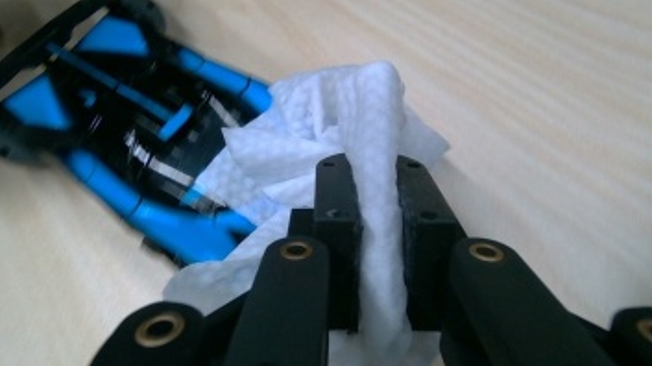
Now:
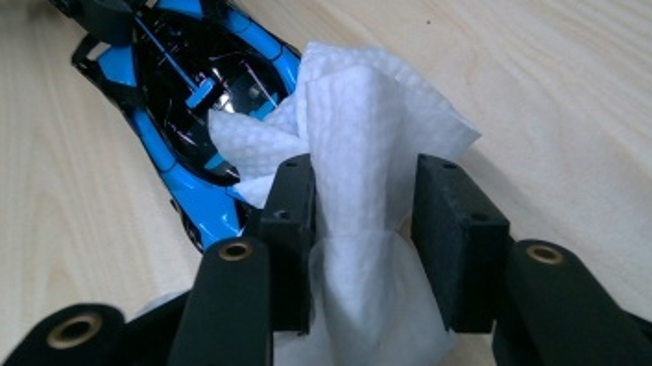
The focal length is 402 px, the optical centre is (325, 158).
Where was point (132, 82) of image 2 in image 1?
moved
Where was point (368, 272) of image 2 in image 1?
moved
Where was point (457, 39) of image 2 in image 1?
hidden
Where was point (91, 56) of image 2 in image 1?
moved
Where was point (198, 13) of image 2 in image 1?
moved
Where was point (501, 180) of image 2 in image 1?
hidden
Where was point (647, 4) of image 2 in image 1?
[515, 61]
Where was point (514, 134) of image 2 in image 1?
hidden
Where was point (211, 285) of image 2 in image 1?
on the gripper
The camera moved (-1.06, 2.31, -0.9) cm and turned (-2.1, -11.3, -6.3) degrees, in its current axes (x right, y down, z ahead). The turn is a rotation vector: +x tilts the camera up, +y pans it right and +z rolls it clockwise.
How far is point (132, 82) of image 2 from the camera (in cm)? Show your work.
In image 1: it moved, so can't triangulate
Depth by eye: about 15.2 cm
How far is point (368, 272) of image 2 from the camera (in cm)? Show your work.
In image 1: it moved, so can't triangulate
Depth by eye: about 7.9 cm
